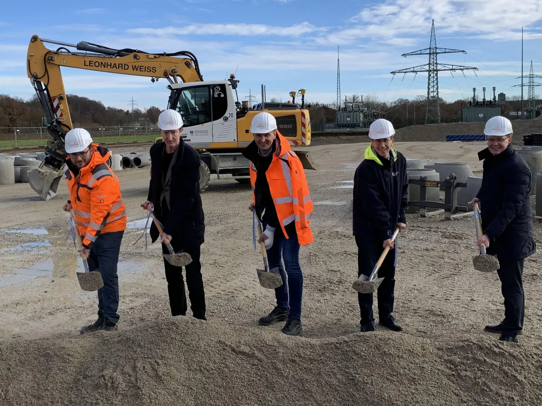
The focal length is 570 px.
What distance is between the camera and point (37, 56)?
1426 cm

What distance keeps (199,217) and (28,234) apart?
6.12m

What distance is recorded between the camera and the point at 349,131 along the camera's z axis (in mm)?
47091

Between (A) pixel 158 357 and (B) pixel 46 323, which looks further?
(B) pixel 46 323

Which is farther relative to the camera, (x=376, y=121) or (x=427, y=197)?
(x=427, y=197)

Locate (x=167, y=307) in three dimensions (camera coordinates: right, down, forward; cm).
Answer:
(-104, 106, 578)

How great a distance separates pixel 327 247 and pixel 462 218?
3161mm

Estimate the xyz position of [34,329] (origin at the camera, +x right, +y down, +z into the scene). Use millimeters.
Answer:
(-2164, 1153, 5249)

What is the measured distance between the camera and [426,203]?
1010 centimetres

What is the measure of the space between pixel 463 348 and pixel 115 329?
9.46ft

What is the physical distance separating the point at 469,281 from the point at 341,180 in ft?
35.5

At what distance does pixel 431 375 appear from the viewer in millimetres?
3451

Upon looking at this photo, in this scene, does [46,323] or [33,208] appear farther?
[33,208]

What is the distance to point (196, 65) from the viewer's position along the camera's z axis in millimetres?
15154

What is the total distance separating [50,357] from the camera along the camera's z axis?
12.8ft

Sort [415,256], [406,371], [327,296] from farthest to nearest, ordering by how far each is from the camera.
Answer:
[415,256] → [327,296] → [406,371]

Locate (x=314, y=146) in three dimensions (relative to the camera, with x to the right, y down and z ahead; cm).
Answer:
(291, -382, 3853)

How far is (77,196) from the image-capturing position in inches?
187

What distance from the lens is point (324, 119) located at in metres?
60.8

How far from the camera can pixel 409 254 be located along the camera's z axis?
305 inches

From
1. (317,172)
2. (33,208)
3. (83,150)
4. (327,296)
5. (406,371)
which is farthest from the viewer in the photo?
(317,172)

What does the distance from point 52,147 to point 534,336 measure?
12.3 metres

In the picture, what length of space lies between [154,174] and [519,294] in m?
3.13
